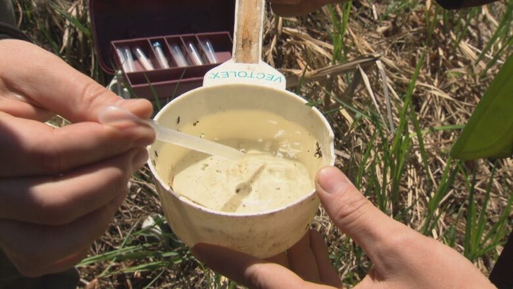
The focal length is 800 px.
The distance from the camera to the plastic pipette @ (169, 133) is 47.2 cm.
